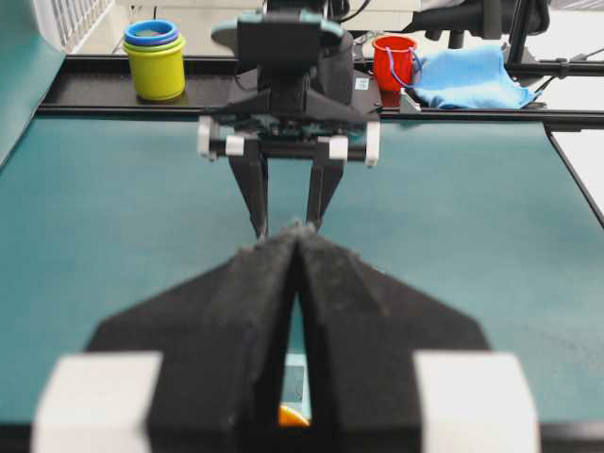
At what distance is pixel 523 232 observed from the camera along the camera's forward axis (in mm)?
625

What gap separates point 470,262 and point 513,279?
0.043 m

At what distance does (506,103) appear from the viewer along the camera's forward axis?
0.856 meters

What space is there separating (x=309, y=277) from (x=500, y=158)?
0.706 meters

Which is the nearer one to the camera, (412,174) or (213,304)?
(213,304)

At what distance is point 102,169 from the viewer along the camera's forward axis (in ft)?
2.293

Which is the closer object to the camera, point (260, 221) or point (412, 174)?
point (260, 221)

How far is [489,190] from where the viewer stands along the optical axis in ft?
2.253

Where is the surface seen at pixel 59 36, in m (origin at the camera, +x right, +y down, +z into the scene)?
(-0.348, -0.281, 0.901)

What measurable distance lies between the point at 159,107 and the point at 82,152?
0.141 meters

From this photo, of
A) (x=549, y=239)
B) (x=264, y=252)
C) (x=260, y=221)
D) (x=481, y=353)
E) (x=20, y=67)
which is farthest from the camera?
(x=20, y=67)

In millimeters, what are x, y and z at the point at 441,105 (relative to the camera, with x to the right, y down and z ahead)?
(210, -164, 839)

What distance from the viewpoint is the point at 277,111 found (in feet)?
1.468

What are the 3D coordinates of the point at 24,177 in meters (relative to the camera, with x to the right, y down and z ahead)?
(-0.302, -0.051, 0.677)

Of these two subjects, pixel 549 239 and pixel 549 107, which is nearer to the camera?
pixel 549 239

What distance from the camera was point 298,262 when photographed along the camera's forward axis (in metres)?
0.107

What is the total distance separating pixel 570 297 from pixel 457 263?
0.105m

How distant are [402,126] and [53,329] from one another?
513mm

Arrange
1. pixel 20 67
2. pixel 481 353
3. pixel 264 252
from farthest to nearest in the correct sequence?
1. pixel 20 67
2. pixel 264 252
3. pixel 481 353

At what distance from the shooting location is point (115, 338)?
67mm

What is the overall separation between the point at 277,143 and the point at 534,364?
0.271 meters

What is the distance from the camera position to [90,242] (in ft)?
1.933

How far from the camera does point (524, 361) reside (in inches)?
19.03
